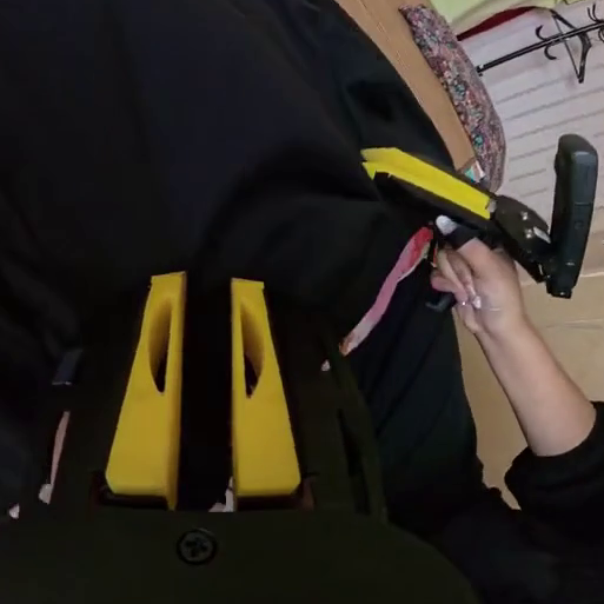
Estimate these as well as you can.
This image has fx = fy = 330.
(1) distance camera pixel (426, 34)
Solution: 59.1 cm.
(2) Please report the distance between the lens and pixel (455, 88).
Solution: Approximately 64.1 cm.
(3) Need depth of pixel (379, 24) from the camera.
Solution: Close to 46.4 cm.
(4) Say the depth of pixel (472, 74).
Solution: Close to 72.3 cm.
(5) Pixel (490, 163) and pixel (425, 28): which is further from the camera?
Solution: My answer is pixel (490, 163).
